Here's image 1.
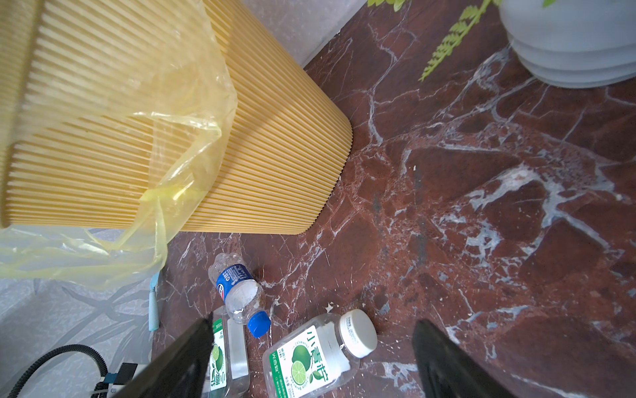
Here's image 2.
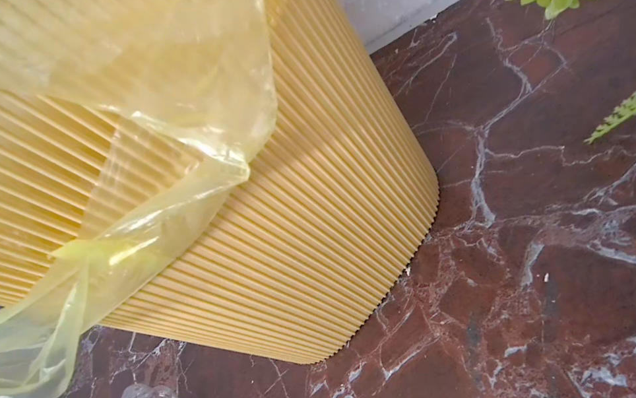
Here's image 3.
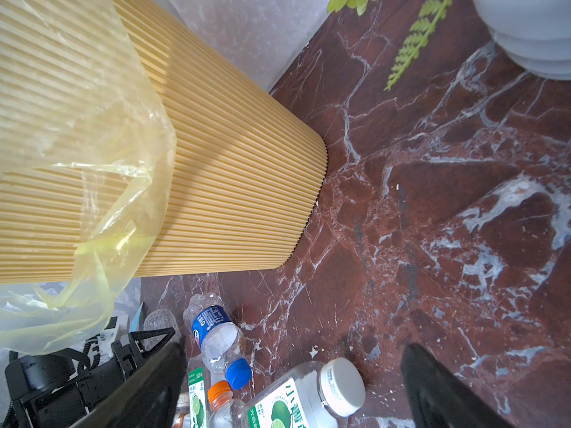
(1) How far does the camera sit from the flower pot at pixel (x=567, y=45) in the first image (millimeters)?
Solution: about 133 mm
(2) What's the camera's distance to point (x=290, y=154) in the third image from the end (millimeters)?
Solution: about 246 mm
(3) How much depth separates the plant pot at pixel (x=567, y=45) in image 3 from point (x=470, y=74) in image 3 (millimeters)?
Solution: about 83 mm
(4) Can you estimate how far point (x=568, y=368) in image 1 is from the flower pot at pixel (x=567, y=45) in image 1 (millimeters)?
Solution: about 200 mm
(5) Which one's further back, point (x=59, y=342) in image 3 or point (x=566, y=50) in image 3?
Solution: point (x=59, y=342) in image 3
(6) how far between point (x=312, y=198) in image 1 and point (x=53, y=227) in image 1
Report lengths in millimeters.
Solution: about 240 mm
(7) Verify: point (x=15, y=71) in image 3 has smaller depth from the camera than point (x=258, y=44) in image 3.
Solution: yep
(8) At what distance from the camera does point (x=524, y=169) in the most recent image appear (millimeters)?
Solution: about 171 mm
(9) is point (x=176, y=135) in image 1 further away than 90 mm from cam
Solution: yep
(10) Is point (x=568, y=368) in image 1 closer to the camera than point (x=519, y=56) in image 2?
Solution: yep
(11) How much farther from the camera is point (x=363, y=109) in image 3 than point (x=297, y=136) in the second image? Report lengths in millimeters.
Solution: 58 mm
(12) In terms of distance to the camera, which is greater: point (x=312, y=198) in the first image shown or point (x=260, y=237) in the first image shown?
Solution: point (x=260, y=237) in the first image shown
